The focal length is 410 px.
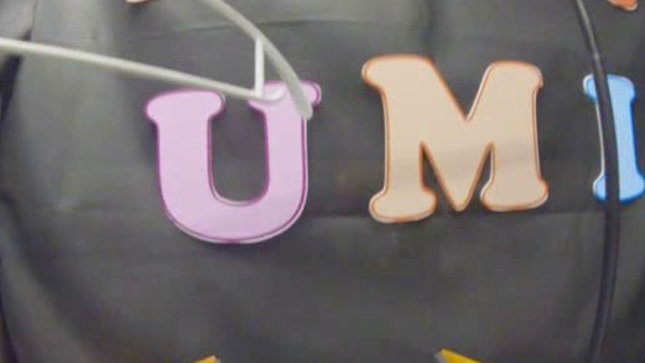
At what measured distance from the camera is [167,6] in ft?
2.153

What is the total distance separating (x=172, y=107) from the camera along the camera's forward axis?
2.119 ft

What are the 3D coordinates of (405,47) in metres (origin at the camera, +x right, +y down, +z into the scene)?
(0.147, -0.270, 0.656)

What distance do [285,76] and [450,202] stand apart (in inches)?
16.48

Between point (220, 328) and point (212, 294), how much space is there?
7.0cm

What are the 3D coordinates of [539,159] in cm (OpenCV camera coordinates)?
(39.9, -5.0, 65.0)

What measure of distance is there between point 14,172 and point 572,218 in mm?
1043

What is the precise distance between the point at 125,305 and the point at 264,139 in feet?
1.353

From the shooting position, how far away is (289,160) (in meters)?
0.642

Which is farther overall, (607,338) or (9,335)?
(607,338)

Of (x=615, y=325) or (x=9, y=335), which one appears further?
(x=615, y=325)

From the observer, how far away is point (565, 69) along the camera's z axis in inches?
26.34

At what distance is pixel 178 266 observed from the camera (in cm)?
61.6

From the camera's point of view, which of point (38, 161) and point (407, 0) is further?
point (407, 0)

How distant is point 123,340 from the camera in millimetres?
593

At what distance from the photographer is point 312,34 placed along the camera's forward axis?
654mm

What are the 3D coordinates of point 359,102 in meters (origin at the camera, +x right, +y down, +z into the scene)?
(0.062, -0.150, 0.646)

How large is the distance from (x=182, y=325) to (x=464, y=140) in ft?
1.979

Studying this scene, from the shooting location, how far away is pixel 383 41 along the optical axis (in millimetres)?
655

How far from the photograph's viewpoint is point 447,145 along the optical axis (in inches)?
25.30

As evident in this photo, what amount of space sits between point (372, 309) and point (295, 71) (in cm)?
47.1
